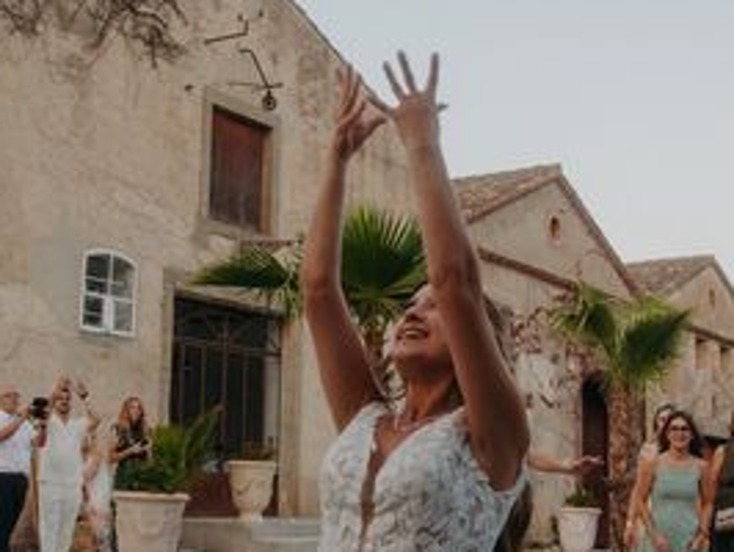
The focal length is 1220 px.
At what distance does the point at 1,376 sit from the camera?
14.7 meters

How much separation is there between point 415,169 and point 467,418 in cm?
46

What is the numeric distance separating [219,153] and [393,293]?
1040 cm

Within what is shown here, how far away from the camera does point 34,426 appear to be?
483 inches

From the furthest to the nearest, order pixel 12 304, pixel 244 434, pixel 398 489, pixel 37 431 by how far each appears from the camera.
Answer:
1. pixel 244 434
2. pixel 12 304
3. pixel 37 431
4. pixel 398 489

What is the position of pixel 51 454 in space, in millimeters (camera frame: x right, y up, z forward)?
(-3160, -1777, 11997)

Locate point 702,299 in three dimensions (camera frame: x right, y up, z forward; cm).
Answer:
(881, -62, 3274)

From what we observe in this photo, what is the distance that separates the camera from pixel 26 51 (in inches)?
615

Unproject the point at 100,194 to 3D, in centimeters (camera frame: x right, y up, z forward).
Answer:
(-363, 111, 1641)

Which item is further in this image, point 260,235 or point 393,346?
point 260,235

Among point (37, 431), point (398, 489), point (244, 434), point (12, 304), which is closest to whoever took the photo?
point (398, 489)

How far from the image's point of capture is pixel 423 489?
2.21 m

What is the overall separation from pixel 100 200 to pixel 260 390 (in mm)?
4363

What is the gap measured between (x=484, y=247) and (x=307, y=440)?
621cm

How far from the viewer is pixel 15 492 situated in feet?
37.7

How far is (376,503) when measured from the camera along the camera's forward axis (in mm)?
2249

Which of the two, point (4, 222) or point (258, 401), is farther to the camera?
point (258, 401)

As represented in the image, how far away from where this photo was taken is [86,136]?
53.5ft

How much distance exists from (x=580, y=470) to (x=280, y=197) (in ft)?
48.7

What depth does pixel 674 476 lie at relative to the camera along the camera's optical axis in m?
8.89

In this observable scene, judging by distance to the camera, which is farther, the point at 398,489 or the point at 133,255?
the point at 133,255

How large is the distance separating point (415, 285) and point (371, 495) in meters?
6.75

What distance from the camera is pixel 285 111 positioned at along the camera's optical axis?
65.3 ft
